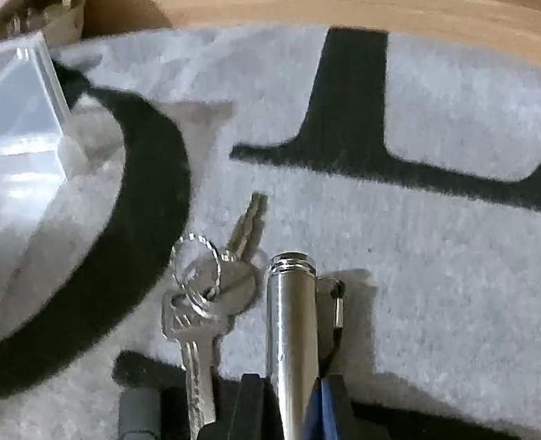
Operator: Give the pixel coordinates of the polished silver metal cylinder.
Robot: 292,381
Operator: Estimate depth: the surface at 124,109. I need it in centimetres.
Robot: It's about 24.5cm away.
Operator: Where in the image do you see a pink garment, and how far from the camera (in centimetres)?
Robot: I can't tell, because I don't see any pink garment.
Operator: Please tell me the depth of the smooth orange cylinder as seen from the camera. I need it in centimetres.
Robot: I'd need a view that shows the smooth orange cylinder, and this one doesn't.
